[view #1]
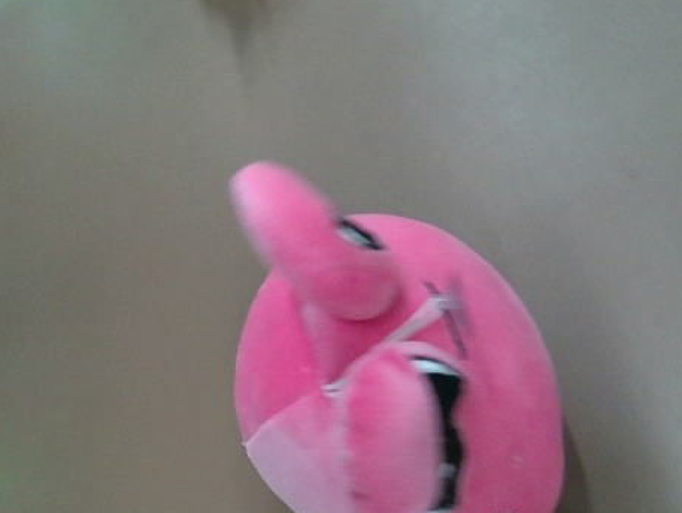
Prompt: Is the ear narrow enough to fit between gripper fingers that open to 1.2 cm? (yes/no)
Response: no

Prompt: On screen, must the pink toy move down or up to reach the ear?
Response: up

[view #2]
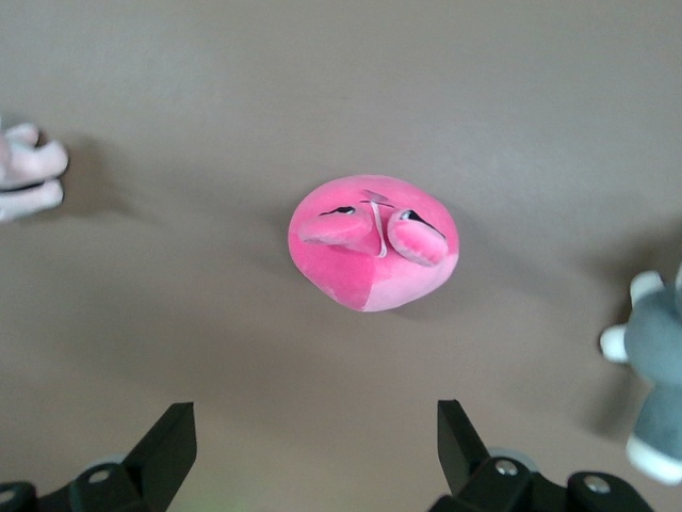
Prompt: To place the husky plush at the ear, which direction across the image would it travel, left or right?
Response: right

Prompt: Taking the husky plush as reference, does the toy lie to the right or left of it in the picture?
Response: right

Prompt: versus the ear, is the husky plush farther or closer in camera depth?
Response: farther

